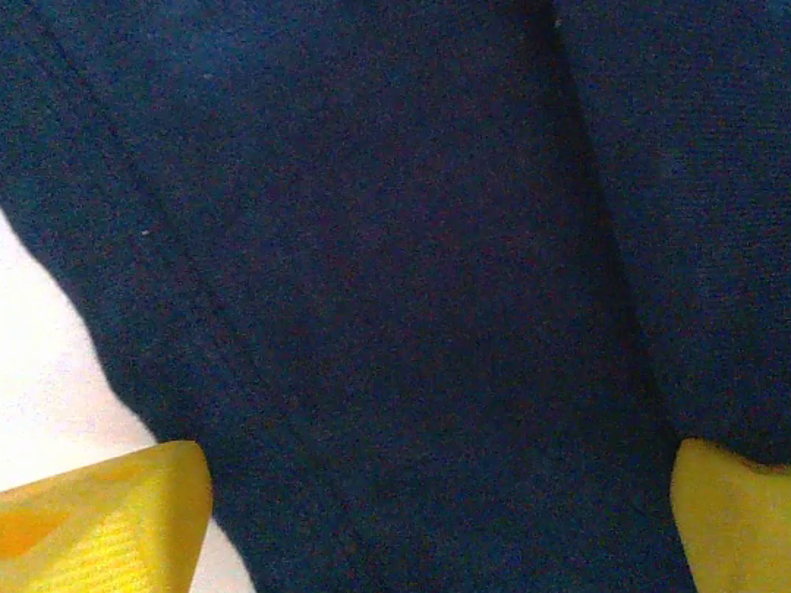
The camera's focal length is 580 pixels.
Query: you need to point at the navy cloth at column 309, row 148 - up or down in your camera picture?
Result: Up.
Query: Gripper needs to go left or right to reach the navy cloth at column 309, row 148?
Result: Left.
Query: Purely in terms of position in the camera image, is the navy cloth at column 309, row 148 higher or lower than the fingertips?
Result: Higher.
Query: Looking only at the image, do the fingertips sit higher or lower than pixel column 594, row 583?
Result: Higher.
